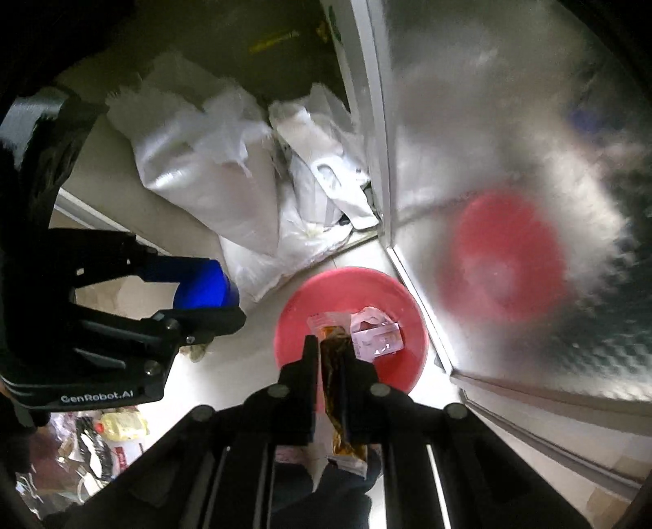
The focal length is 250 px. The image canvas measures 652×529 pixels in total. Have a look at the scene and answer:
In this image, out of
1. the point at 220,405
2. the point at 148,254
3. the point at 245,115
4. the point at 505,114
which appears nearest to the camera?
the point at 505,114

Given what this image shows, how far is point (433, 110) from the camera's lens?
12.7 cm

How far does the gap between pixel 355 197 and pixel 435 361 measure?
359 millimetres

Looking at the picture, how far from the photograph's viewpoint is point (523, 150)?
0.08 m

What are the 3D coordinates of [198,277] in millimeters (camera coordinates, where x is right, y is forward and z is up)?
(-81, 138, 1)

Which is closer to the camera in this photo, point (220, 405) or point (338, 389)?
point (338, 389)

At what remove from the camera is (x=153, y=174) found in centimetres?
24.3

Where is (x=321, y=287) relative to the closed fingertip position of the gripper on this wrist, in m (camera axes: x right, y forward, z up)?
(-0.012, 0.239, 0.025)

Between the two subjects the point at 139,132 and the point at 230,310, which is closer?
the point at 230,310

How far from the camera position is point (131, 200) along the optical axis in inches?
10.35

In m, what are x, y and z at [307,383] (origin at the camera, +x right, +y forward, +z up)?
(-0.008, 0.083, -0.037)

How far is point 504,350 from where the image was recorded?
186mm

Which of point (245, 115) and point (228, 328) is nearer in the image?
point (228, 328)

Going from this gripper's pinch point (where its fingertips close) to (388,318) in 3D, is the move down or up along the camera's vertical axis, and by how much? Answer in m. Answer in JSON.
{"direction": "down", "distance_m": 0.039}

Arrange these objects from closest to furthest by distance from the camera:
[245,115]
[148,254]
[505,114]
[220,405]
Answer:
[505,114], [148,254], [245,115], [220,405]

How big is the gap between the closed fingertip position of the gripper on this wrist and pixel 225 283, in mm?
69

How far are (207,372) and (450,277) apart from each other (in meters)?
0.63

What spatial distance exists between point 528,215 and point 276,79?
354mm

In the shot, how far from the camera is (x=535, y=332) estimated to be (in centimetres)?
12.6

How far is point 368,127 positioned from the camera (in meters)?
0.24

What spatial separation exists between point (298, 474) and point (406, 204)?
55.2cm

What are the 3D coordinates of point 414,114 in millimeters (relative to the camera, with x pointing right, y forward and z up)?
(66, 152, 127)

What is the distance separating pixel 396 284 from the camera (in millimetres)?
326

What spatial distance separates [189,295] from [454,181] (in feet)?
0.65

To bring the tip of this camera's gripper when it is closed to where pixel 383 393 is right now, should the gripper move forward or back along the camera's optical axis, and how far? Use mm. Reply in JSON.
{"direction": "back", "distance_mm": 55}

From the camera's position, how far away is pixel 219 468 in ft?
0.17

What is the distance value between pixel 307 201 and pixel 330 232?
0.262 ft
